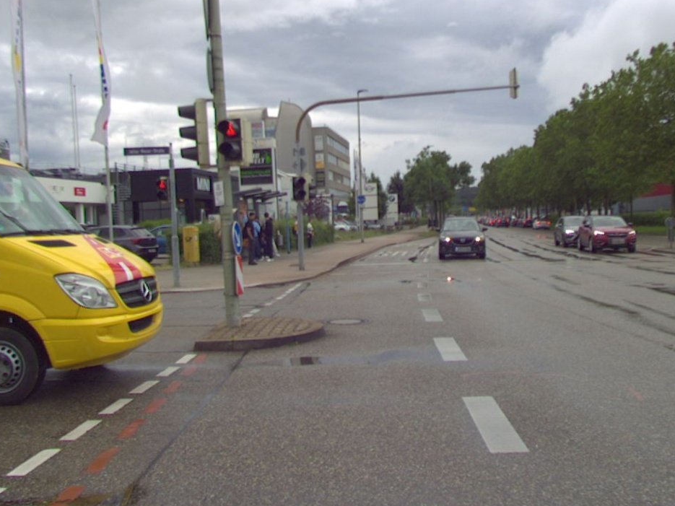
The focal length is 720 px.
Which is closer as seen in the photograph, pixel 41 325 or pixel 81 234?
pixel 41 325

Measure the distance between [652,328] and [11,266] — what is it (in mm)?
7181

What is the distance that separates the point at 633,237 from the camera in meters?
29.5

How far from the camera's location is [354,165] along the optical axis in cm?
6913

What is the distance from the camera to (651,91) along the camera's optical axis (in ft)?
169

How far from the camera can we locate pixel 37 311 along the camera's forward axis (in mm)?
6136

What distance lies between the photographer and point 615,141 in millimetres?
52694

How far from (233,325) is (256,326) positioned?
1.31 feet

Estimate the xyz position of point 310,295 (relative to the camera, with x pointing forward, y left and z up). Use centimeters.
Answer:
(1483, 55, -84)

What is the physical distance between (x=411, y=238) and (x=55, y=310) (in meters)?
56.3

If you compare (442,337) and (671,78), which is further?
(671,78)

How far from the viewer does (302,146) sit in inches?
908

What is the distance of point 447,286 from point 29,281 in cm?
1080

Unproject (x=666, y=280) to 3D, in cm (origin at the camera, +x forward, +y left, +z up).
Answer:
(1517, -702, -57)

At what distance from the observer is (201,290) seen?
1763cm

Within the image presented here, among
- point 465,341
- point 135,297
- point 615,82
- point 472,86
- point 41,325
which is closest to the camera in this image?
point 41,325

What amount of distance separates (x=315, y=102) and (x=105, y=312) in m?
17.0

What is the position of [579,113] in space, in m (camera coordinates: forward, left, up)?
(70.09, -23.90, 13.30)

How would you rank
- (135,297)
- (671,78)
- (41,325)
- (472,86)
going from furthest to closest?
1. (671,78)
2. (472,86)
3. (135,297)
4. (41,325)

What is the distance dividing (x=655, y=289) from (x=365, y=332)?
6.82 meters

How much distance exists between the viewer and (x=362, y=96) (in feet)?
74.0

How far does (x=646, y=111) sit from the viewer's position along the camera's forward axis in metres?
52.9

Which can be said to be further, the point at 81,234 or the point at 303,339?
the point at 303,339
